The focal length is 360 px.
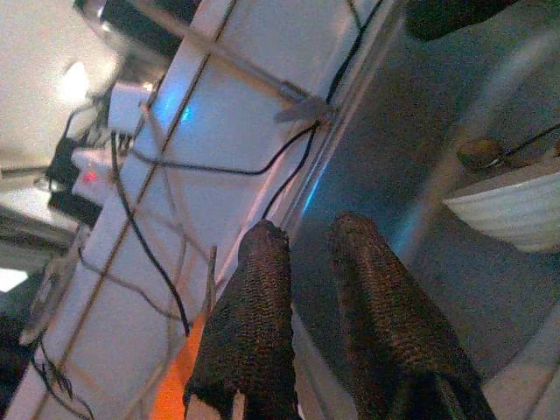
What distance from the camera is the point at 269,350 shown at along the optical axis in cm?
6.1

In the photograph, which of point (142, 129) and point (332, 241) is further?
point (142, 129)

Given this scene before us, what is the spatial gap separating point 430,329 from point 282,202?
45.7cm

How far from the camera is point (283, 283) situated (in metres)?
0.07

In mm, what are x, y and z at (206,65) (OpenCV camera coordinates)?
(-103, -198, 470)

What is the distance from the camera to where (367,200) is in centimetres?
46.5

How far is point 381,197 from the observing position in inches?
18.40

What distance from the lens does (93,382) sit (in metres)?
0.52

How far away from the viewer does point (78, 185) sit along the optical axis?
0.51 metres

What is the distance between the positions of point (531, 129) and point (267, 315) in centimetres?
45.7

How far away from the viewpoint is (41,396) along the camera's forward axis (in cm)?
51.1

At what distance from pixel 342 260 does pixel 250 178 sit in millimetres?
444

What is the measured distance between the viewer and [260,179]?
52.4 centimetres

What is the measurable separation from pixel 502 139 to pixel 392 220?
16.4 cm

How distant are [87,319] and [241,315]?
0.53 m

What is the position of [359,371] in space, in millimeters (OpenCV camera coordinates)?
(14, 29, 64)

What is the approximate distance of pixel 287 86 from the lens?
467 millimetres

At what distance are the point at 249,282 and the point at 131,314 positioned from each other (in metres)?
0.51

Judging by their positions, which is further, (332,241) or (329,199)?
(329,199)

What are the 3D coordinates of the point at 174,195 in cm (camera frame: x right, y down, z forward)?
(-15.3, -2.5, 49.6)

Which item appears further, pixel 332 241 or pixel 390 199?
pixel 390 199
